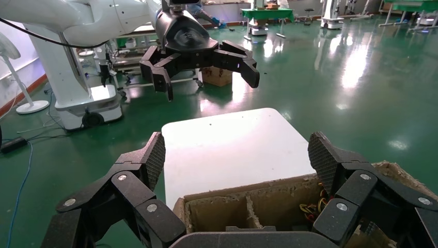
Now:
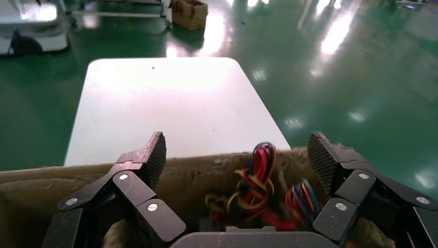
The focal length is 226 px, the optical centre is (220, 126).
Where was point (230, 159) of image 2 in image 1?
[313, 178]
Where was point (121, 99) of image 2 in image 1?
[192, 152]
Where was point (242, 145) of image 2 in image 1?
hidden
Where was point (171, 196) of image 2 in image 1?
[276, 208]
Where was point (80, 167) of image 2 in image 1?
[226, 191]
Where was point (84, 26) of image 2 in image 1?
[131, 97]
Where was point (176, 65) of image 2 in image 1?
[228, 119]
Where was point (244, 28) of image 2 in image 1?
[266, 77]
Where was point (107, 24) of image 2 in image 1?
[147, 92]
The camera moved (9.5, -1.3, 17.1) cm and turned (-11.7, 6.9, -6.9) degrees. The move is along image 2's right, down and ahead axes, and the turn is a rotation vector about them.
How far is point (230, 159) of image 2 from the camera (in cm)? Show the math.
Same point in image 1: (313, 178)
Lens distortion: small
Without the rotation = (313, 178) rotated by (11.7, -6.9, 6.9) degrees = (277, 138)
Shift in x = 277 − 230 = 47 px
Pixels from centre = 277 − 220 = 57 px
Depth = (focal length × move right − pixels from centre × move ahead) / shift = (226 × 9.5 − 57 × 17.1) / 47 = (2147 − 974.7) / 47 = 1172.3 / 47 = 24.9 cm
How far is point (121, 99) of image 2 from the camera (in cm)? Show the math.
Same point in image 1: (192, 152)
Lens distortion: small
Without the rotation = (192, 152) rotated by (11.7, -6.9, 6.9) degrees = (164, 100)
Shift in x = 164 − 121 = 43 px
Pixels from centre = 164 − 220 = -56 px
Depth = (focal length × move right − pixels from centre × move ahead) / shift = (226 × 9.5 − (-56) × 17.1) / 43 = (2147 − (-957.6)) / 43 = 3104.6 / 43 = 72.2 cm
